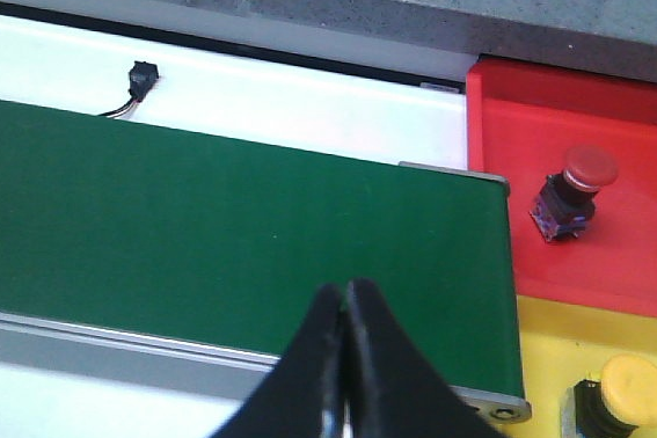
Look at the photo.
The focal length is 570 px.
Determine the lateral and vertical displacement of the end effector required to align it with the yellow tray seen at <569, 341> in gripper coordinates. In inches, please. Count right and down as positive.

[5.9, 6.6]

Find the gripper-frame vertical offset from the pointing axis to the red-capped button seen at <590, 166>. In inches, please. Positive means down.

2.5

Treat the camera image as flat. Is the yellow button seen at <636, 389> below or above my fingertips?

below

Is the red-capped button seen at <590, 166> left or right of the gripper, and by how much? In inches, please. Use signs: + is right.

6.7

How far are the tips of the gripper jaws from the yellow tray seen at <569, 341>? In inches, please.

12.3

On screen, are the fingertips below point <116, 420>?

no

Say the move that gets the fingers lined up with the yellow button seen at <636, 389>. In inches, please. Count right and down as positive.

[5.8, 5.3]

